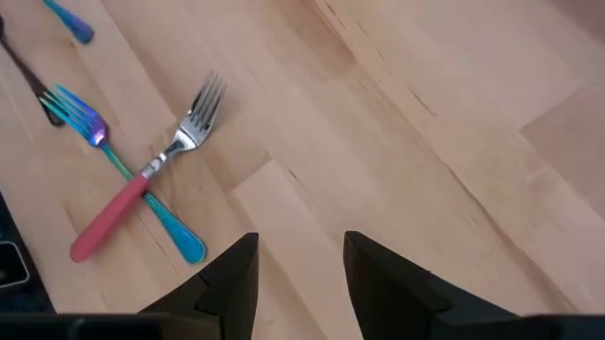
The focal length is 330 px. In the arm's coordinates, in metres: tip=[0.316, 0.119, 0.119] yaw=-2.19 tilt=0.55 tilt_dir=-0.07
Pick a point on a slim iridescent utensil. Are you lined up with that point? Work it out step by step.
Slim iridescent utensil: at (65, 104)
Spot straight below the gripper: (347, 231)
Gap right in the picture ≈ -0.246 m
Gap up in the picture ≈ 0.112 m
Picture right, in the arm's axes = (cos(yaw), sin(yaw)) = (cos(-2.19), sin(-2.19)) = (-0.580, -0.814)
Picture up, in the arm's axes = (-sin(yaw), cos(yaw)) = (0.814, -0.580)
Move = gap right × picture right + gap up × picture up = -0.246 × (-0.580, -0.814) + 0.112 × (0.814, -0.580) = (0.234, 0.135) m
New position = tip + move = (0.316, 0.119) + (0.234, 0.135) = (0.550, 0.254) m
Length of the move = √(0.234² + 0.135²) = 0.270 m
Lined up (within 0.02 m)? 0.270 ≥ 0.02, so no
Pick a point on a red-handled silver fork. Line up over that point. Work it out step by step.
Red-handled silver fork: at (195, 126)
Spot straight below the gripper: (347, 231)
Gap right in the picture ≈ -0.115 m
Gap up in the picture ≈ 0.082 m
Picture right, in the arm's axes = (cos(yaw), sin(yaw)) = (cos(-2.19), sin(-2.19)) = (-0.580, -0.814)
Picture up, in the arm's axes = (-sin(yaw), cos(yaw)) = (0.814, -0.580)
Move = gap right × picture right + gap up × picture up = -0.115 × (-0.580, -0.814) + 0.082 × (0.814, -0.580) = (0.133, 0.046) m
New position = tip + move = (0.316, 0.119) + (0.133, 0.046) = (0.449, 0.165) m
Length of the move = √(0.133² + 0.046²) = 0.141 m
Lined up to begin with (within 0.02 m)? 0.141 ≥ 0.02, so no
